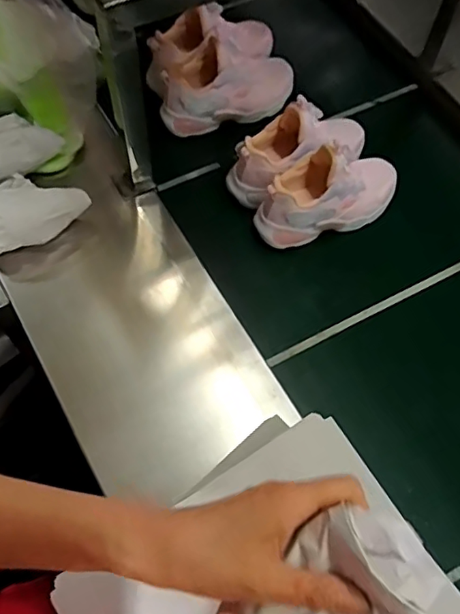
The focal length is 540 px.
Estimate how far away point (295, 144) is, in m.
0.702
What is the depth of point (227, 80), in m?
0.762
